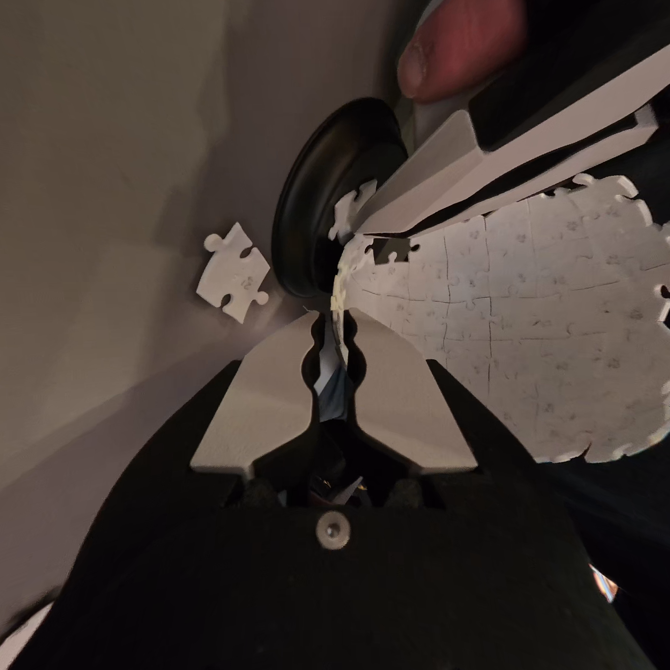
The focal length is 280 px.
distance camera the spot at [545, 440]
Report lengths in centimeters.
11.8 centimeters.

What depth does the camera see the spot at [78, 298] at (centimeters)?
It's about 7.0 centimeters away.

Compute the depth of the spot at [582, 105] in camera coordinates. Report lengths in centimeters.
Approximately 6.4 centimeters.

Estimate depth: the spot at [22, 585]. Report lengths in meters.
The spot at [22, 585] sits about 0.115 meters away.

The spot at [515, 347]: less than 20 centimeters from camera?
yes

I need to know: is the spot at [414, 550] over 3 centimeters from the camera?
yes

